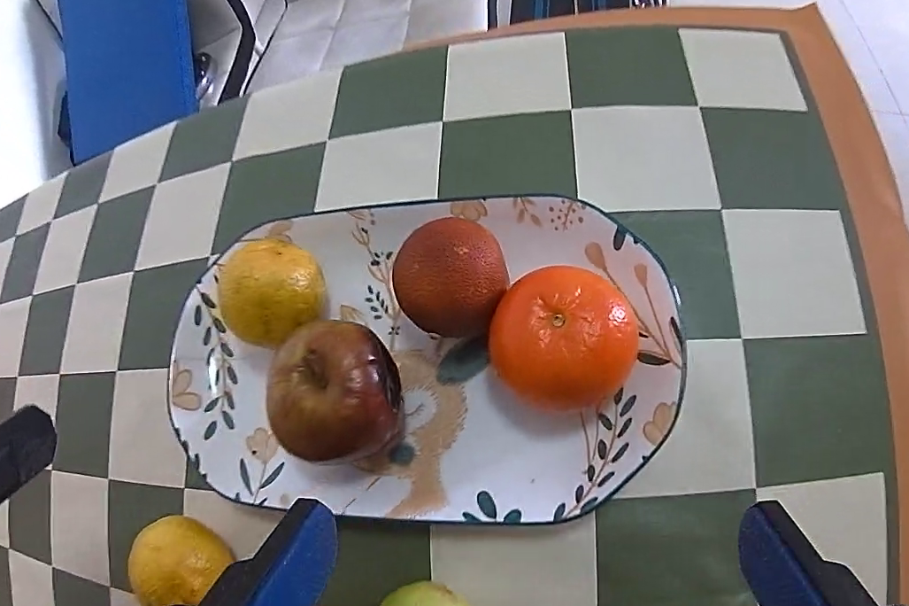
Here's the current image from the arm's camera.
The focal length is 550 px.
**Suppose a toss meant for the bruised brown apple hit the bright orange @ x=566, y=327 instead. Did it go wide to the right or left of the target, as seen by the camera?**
Right.

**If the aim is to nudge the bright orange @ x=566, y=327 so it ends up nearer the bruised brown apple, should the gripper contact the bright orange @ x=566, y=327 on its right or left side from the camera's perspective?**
Right.

